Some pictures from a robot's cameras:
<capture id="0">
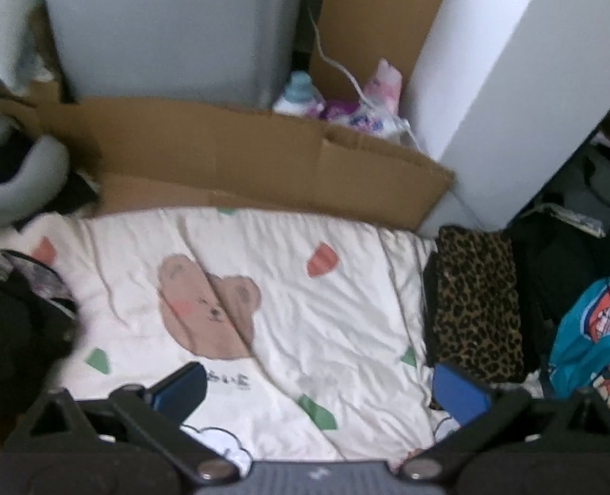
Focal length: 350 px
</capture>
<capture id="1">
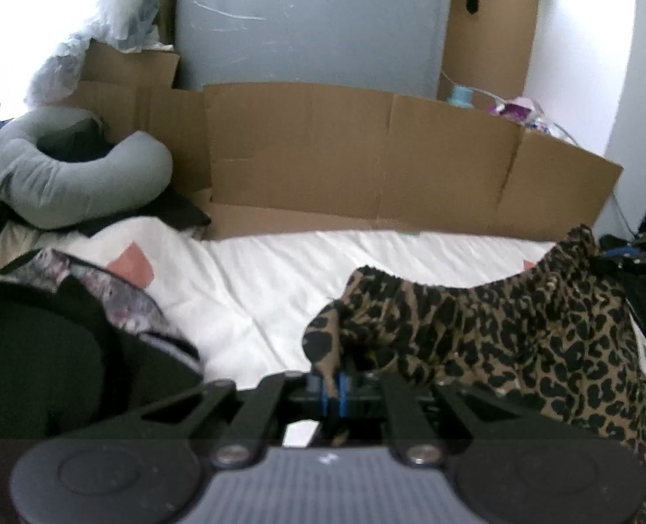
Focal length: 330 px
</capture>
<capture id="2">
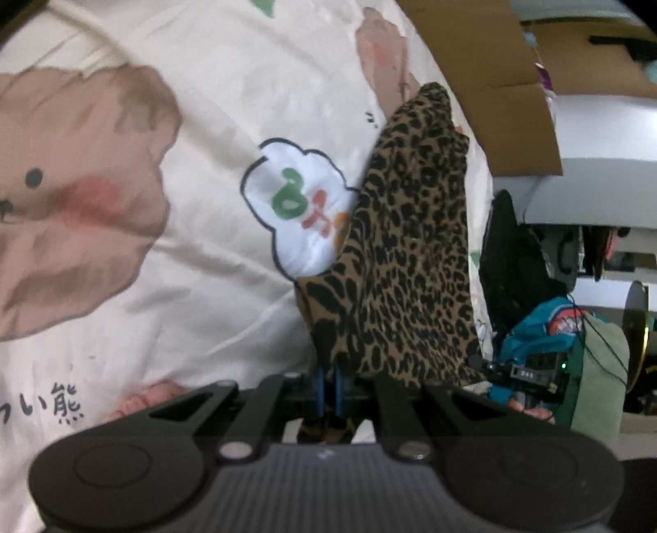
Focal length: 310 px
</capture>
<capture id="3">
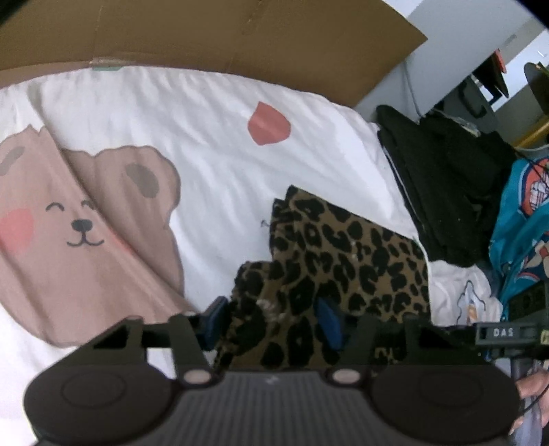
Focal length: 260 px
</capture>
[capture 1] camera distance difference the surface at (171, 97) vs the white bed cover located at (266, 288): 0.070 meters
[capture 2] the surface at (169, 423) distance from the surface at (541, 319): 0.923 meters
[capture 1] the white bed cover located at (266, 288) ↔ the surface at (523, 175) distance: 0.423 meters
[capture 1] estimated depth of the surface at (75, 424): 0.144 meters
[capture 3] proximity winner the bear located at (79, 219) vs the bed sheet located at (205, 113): the bear
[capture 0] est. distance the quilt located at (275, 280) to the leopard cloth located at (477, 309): 0.375 meters
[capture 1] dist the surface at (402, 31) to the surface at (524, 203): 0.339 meters
